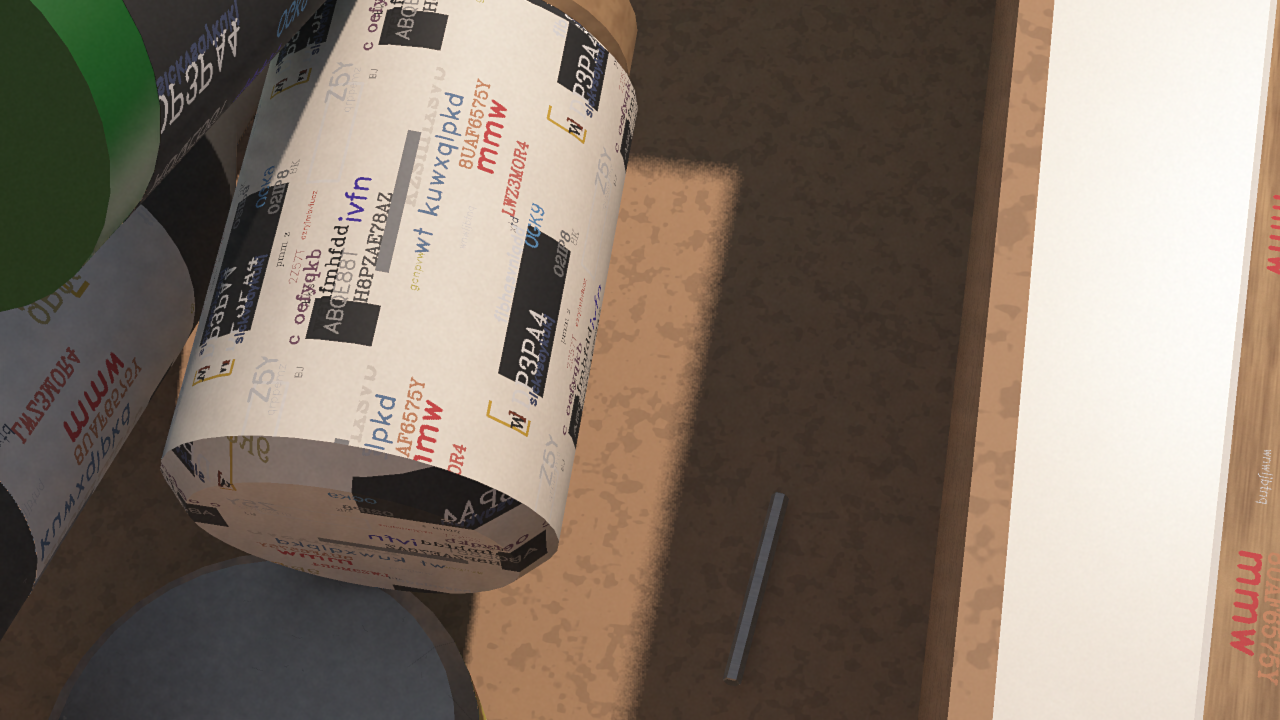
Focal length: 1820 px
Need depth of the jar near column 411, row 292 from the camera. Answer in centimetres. The jar near column 411, row 292 sits about 30.8 cm away.
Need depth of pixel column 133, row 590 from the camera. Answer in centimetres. Pixel column 133, row 590 sits about 39.9 cm away.
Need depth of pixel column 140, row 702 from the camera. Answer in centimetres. Pixel column 140, row 702 sits about 34.7 cm away.
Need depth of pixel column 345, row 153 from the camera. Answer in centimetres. Pixel column 345, row 153 sits about 31.9 cm away.
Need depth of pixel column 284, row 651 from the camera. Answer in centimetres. Pixel column 284, row 651 sits about 35.1 cm away.
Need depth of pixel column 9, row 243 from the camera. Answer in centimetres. Pixel column 9, row 243 sits about 24.4 cm away.
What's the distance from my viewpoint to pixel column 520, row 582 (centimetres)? Its depth is about 39.4 cm.
